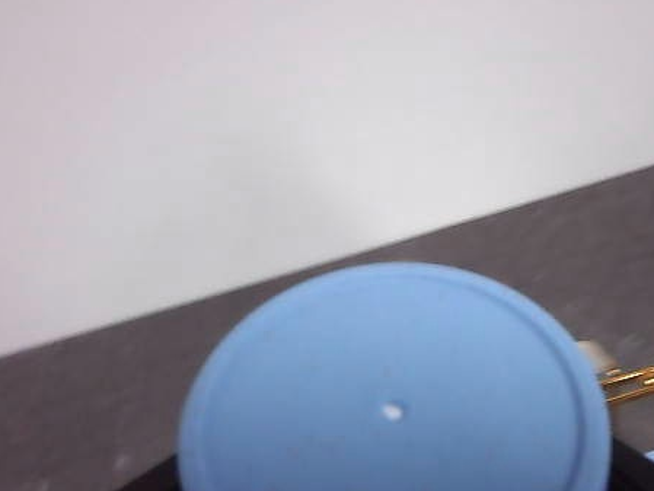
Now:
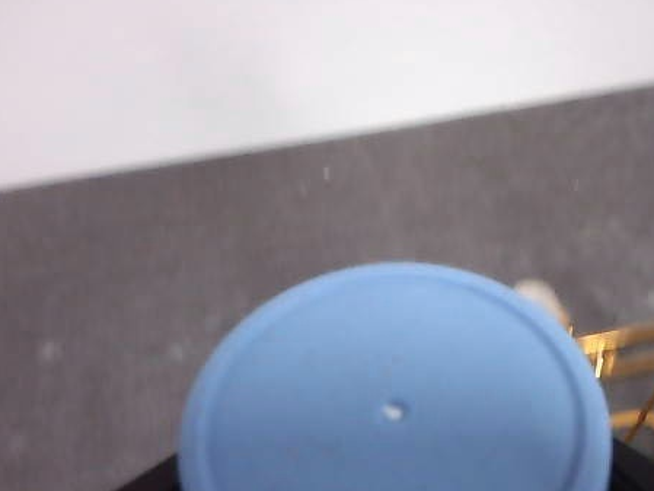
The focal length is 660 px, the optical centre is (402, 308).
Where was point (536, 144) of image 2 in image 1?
[504, 246]
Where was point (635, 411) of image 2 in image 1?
hidden
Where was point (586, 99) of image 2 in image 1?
[546, 201]
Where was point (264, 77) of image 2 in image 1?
[274, 224]
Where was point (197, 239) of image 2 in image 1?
hidden
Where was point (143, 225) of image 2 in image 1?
[188, 351]
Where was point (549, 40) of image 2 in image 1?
[503, 162]
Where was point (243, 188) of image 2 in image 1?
hidden
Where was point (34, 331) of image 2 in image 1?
[109, 447]
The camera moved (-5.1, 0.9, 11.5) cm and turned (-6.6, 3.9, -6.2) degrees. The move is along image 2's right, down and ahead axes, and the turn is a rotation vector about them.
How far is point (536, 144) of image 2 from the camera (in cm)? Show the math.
Same point in image 1: (504, 246)
Lens distortion: small
Without the rotation = (504, 246) rotated by (6.6, -3.9, 6.2) degrees = (470, 178)
Shift in x = 470 - 536 = -66 px
Pixels from centre = 470 - 402 = 68 px
Depth = (focal length * move right - pixels from centre * move ahead) / shift = (660 * (-5.1) - 68 * 11.5) / (-66) = (-3366 - 782) / (-66) = -4148 / (-66) = 62.8 cm
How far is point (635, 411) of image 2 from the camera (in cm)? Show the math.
Same point in image 1: hidden, so can't triangulate
Depth by eye ~ 42.3 cm
